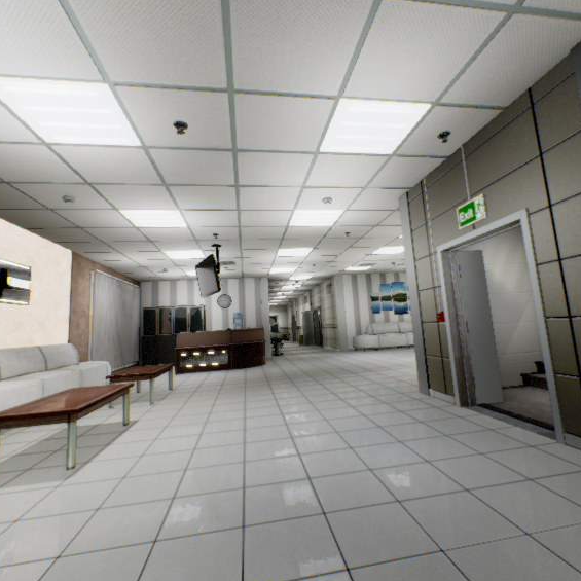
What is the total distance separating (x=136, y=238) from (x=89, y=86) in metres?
4.81

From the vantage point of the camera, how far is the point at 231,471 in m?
2.86

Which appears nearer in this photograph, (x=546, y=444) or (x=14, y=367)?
(x=546, y=444)

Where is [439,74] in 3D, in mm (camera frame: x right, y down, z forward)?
(1320, -1910, 2776)

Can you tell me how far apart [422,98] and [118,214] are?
5094 millimetres

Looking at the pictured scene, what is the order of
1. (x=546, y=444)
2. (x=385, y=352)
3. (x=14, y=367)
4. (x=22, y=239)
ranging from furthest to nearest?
1. (x=385, y=352)
2. (x=22, y=239)
3. (x=14, y=367)
4. (x=546, y=444)

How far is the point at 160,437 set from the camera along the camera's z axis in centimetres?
394

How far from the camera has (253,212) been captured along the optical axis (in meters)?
6.02

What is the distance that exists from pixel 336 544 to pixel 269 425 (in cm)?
236

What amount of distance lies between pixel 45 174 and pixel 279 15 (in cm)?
371

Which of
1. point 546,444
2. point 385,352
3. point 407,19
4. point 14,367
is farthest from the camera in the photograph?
point 385,352

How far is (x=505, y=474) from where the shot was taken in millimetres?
2420

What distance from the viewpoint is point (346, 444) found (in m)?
3.26

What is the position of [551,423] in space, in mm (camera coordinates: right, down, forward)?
(2760, 1391, 3418)

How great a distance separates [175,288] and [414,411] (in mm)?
11141

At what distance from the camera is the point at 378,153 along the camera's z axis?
4098 millimetres

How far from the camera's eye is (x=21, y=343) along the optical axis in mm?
6281

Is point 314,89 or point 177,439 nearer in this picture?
point 314,89

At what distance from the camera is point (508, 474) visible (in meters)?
2.42

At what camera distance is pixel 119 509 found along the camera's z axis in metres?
2.38

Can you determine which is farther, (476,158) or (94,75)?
(476,158)

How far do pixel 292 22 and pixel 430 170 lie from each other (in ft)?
10.2

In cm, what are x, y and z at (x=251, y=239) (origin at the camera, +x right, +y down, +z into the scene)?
(-91, -124, 782)
